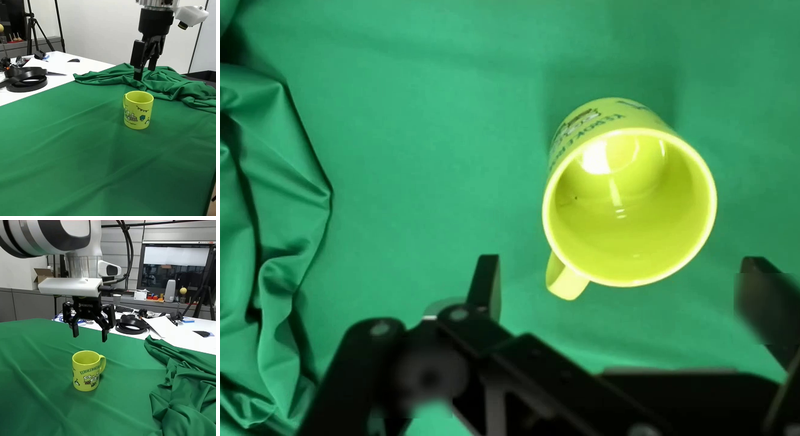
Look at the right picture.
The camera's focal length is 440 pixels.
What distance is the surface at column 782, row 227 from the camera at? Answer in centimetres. 31.0 centimetres.
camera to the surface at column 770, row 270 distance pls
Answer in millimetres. 138 millimetres.
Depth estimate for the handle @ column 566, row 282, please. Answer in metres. 0.260 metres.
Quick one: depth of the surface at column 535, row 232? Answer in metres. 0.335 metres.
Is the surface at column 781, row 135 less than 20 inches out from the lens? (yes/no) Yes.
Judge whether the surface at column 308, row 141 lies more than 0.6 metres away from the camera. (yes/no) No.
